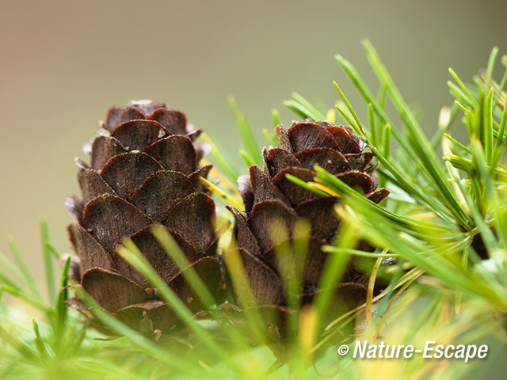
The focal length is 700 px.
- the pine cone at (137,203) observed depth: 9.6 cm
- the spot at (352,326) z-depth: 9.2 cm
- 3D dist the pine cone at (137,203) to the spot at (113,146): 0.9 cm
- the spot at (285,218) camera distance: 8.8 cm
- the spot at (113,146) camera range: 9.8 cm
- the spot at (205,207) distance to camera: 9.8 cm
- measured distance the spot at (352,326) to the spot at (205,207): 2.6 cm
